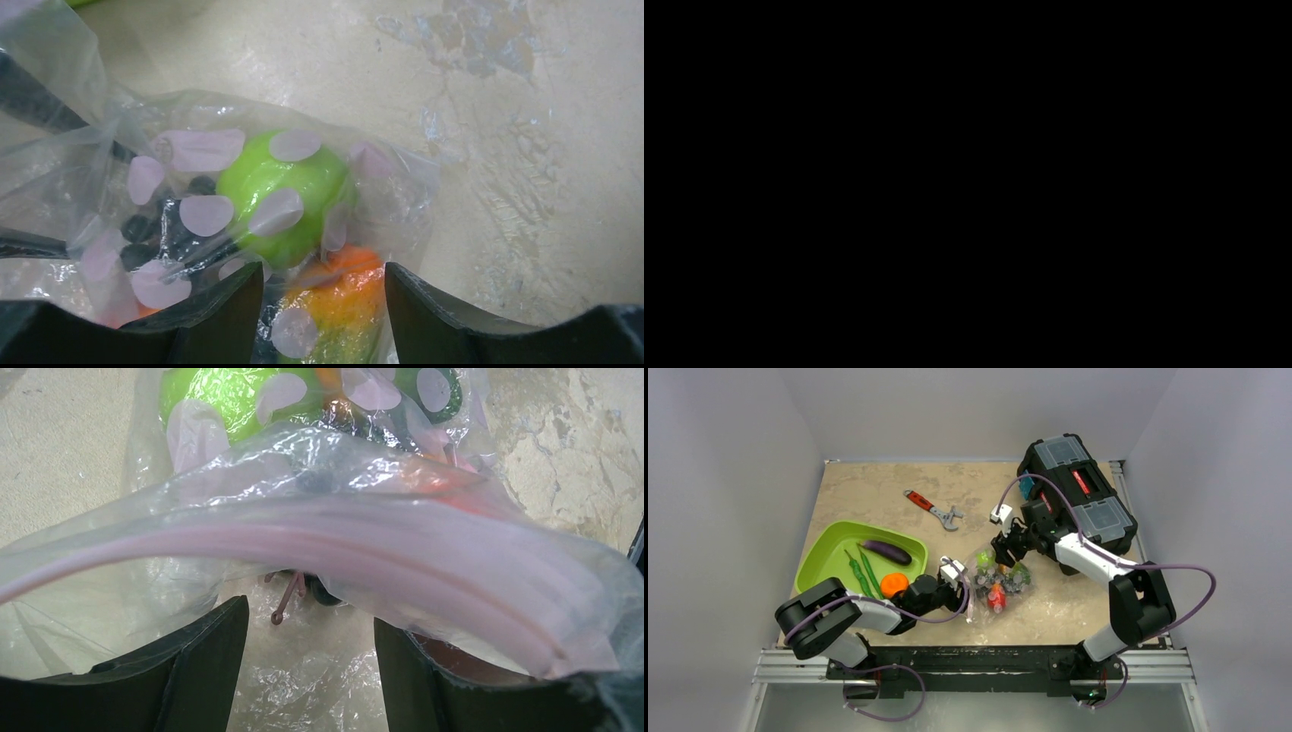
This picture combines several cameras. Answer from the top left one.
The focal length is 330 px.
- Is the bright green ball at (311, 182) left or right of the gripper, and by how much in cm? Number only. Count left as positive.
= +0.5
- How far is it, along the gripper's heading, from the fingertips to the bright green ball at (311, 182) in cm? Number only.
= 3.9
